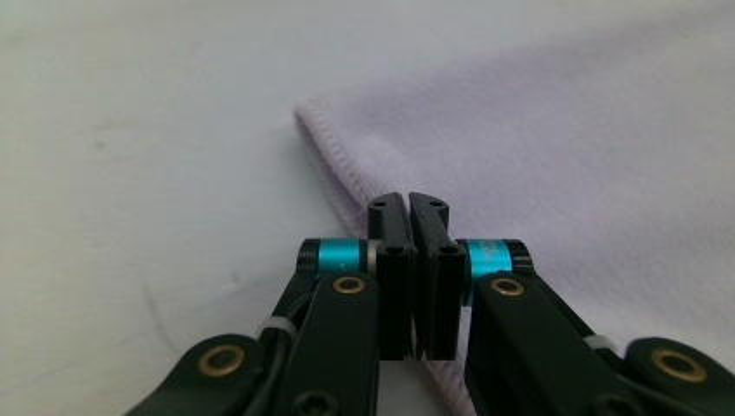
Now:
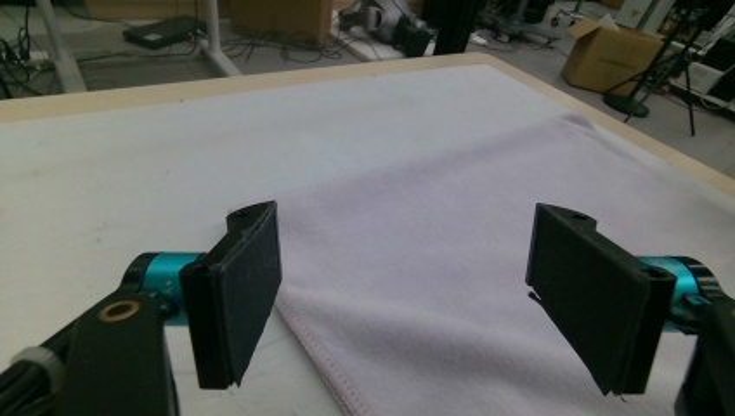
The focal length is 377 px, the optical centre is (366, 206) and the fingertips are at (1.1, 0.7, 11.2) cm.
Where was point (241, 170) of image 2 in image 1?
[310, 45]
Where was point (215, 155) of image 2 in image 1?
[272, 21]
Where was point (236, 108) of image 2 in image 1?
out of view
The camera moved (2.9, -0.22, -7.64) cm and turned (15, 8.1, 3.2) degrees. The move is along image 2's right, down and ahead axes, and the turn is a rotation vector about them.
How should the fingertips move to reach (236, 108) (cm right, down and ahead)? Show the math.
In image 1: out of view, so can't triangulate
Depth ≈ 31.4 cm
Right of the camera = (x - centre x) × depth / focal length = (236 - 366) × 31.4 / 377 = -10.8 cm
Down from the camera = (y - centre y) × depth / focal length = (108 - 206) × 31.4 / 377 = -8.2 cm
Offset = (right, down, depth) - fingertips = (-10.8, -8.2, 31.4) - (1.1, 0.7, 11.2) = (-11.9, -8.9, 20.2) cm
Between the fingers? no
